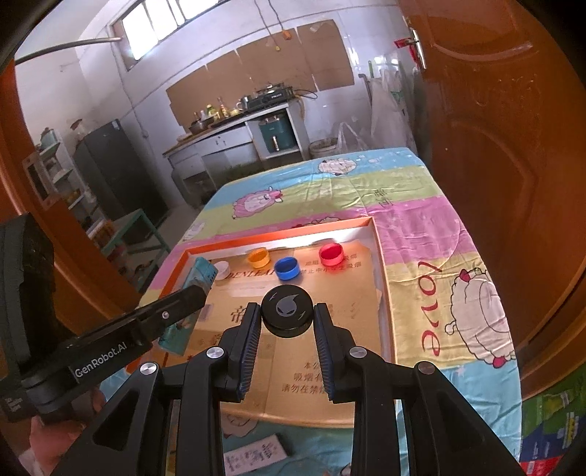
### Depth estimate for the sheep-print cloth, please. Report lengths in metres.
Its depth is about 0.179 meters.

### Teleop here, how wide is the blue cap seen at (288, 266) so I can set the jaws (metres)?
I'd say 0.029 meters.

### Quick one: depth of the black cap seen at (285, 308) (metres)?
The depth is 0.120 meters.

